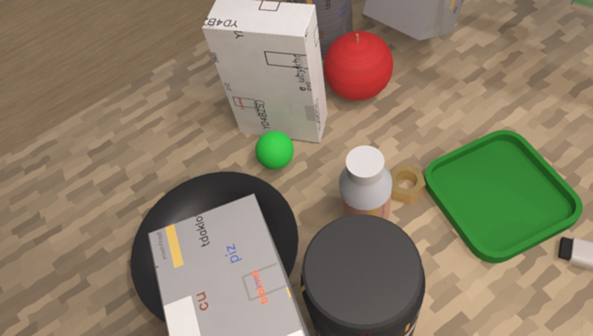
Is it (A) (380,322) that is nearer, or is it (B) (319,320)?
(A) (380,322)

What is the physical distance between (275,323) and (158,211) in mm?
293

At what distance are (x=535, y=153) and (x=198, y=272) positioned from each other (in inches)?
14.40

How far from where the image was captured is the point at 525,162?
0.47 meters

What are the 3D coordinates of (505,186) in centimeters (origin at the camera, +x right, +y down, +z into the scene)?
(19.9, 1.8, 46.0)

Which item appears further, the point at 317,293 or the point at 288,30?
the point at 288,30

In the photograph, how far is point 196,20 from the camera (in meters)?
1.74

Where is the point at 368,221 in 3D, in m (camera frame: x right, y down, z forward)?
(0.046, 0.034, 0.312)

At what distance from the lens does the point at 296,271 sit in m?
0.45

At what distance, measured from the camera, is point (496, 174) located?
0.47 m

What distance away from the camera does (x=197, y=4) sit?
1.78 meters

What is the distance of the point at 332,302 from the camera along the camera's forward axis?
28.7cm

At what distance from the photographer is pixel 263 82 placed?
455 millimetres

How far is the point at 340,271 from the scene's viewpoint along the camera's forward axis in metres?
0.30

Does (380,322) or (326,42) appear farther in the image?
(326,42)

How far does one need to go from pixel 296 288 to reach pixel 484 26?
385 mm

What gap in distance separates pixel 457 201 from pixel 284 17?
0.763 ft
